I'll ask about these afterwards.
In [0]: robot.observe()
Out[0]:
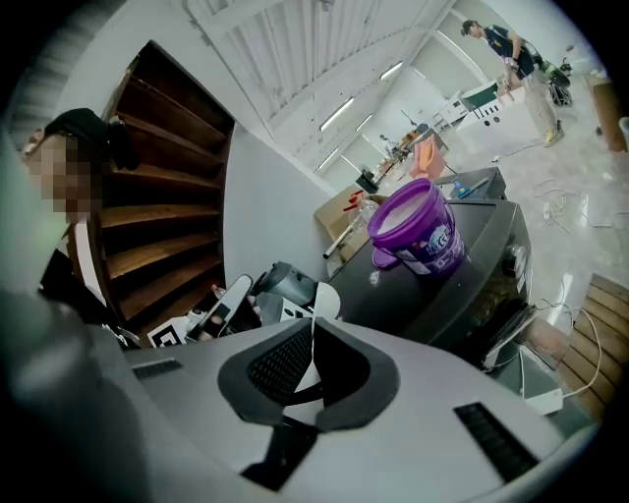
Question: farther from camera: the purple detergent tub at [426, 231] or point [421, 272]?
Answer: point [421, 272]

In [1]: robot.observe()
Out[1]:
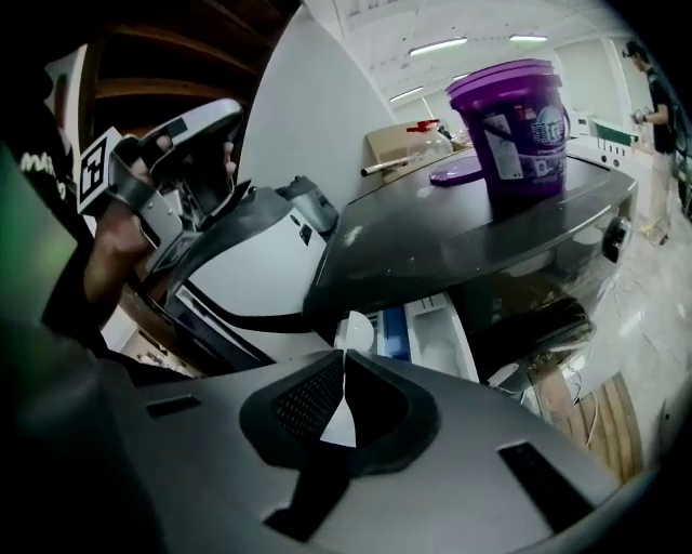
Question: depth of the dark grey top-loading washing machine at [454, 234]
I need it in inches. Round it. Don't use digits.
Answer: seven inches

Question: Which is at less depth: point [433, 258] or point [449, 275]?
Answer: point [449, 275]

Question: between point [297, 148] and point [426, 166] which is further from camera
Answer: point [297, 148]

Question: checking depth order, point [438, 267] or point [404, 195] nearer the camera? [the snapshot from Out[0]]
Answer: point [438, 267]

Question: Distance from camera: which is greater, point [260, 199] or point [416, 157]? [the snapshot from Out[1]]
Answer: point [416, 157]

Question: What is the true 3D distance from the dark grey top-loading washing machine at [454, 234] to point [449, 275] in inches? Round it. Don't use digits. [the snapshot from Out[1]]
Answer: three inches

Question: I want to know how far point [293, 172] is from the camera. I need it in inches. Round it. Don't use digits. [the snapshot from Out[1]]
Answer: fifty-two inches

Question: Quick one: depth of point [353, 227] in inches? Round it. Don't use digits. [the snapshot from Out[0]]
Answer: forty-one inches

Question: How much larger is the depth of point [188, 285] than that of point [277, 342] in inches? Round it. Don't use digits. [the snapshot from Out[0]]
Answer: forty-two inches

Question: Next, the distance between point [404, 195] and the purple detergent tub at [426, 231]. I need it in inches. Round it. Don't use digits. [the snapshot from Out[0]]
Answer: six inches

